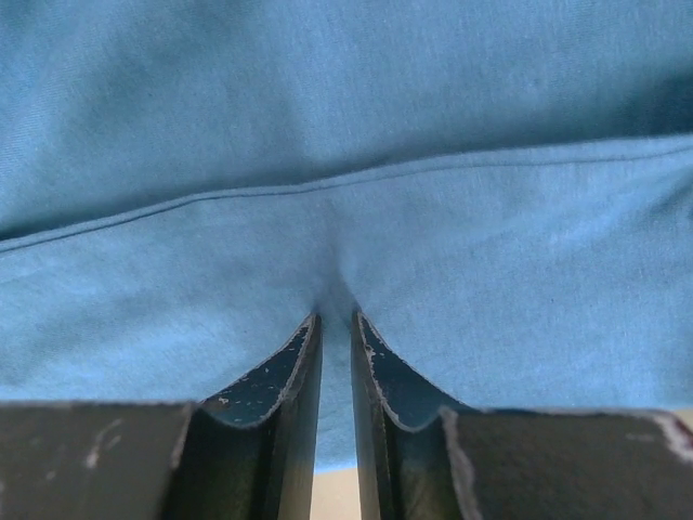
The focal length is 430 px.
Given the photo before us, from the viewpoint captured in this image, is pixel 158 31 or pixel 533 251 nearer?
pixel 158 31

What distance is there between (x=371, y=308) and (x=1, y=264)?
0.130 m

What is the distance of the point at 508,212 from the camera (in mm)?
137

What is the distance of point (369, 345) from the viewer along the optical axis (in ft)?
0.364

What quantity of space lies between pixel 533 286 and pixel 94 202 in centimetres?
15.2

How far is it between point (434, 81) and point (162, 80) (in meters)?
0.080

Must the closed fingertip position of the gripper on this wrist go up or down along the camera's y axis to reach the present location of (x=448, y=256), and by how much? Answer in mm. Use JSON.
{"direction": "up", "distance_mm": 23}

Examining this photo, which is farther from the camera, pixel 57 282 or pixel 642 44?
pixel 57 282

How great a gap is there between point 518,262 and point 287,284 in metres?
0.081

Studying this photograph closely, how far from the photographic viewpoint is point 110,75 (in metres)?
0.121

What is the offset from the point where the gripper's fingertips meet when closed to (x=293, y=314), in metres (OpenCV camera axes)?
(-0.015, -0.002, 0.005)

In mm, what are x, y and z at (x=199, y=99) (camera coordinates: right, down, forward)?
(-43, -49, 125)

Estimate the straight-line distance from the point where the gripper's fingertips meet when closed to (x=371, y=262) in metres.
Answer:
0.024

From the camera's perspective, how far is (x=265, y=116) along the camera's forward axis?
12.7 cm

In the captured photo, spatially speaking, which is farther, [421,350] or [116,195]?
[421,350]

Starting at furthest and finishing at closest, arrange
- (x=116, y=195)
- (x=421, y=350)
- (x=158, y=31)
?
1. (x=421, y=350)
2. (x=116, y=195)
3. (x=158, y=31)

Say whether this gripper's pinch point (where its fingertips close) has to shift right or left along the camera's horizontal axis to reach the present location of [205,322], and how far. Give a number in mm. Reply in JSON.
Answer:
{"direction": "left", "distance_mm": 47}

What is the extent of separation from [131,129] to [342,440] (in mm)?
136

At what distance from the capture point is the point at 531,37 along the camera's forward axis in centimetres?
12.1

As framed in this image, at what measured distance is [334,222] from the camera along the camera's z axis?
0.140 m

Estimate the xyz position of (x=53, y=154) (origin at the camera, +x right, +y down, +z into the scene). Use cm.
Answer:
(-9.1, -3.4, 13.0)

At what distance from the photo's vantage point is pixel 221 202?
0.450 feet

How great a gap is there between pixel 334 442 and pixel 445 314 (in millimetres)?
70

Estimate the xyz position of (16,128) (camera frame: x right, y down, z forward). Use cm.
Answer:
(-9.9, -4.1, 12.6)

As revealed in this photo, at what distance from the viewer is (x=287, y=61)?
4.76 inches

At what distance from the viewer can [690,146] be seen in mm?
126

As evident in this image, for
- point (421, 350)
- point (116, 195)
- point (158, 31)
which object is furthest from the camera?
point (421, 350)
